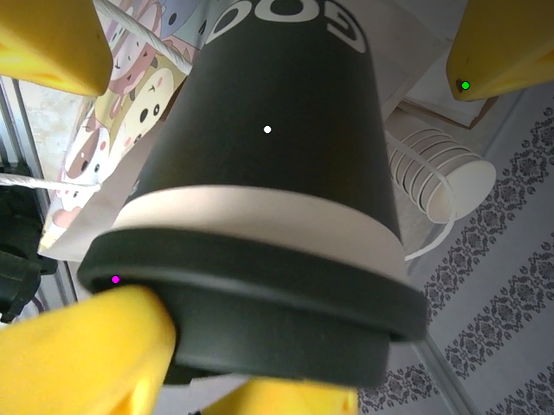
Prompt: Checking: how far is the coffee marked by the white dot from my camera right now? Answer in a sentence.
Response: The range from the camera to the coffee marked by the white dot is 7 centimeters.

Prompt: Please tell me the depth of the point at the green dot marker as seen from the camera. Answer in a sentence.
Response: The distance from the camera to the point at the green dot marker is 9 centimeters.

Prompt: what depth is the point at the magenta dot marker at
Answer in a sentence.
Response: Relative to the camera, the point at the magenta dot marker sits at a depth of 6 centimeters.

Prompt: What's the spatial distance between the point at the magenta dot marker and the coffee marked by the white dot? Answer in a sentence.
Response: From the point at the magenta dot marker to the coffee marked by the white dot it is 4 centimeters.

